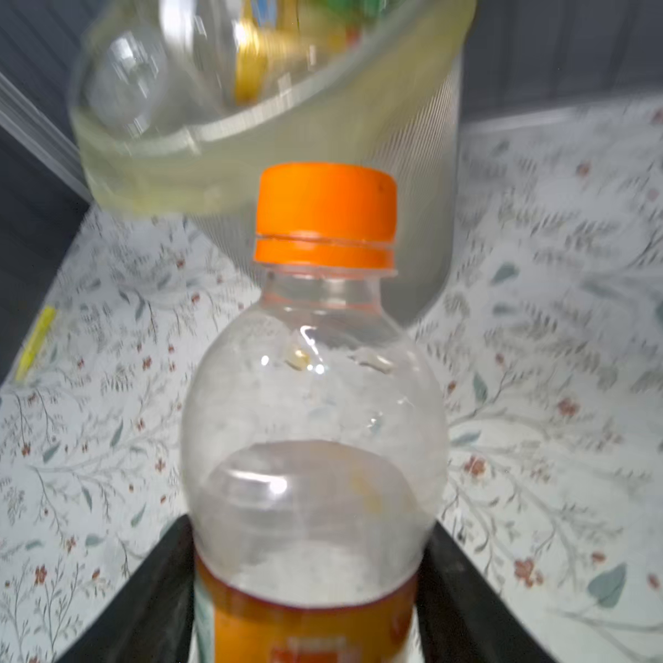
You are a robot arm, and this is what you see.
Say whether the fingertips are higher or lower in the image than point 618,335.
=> lower
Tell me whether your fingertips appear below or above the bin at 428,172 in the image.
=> below
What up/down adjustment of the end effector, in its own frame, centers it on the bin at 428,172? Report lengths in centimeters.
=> up 6.2cm
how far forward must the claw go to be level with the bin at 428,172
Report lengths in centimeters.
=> approx. 20.5cm
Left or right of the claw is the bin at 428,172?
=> right
